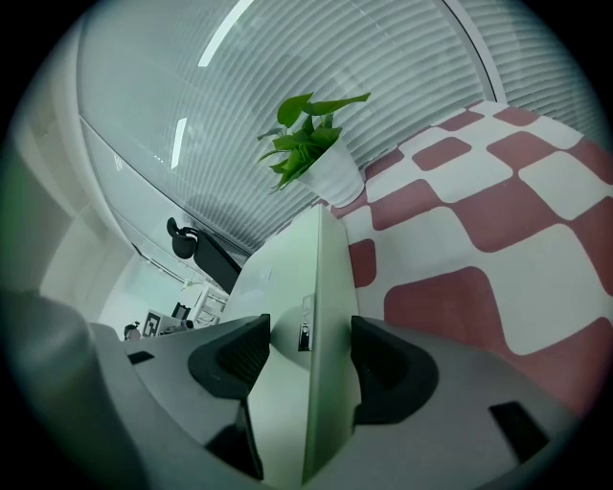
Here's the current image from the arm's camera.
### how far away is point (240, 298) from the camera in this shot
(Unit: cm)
20.8

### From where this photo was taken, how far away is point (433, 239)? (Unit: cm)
10.9

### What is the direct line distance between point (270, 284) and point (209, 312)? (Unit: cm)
175.9

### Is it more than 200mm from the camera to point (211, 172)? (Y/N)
Y.

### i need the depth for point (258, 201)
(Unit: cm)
50.2

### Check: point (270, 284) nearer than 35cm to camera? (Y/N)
Y.

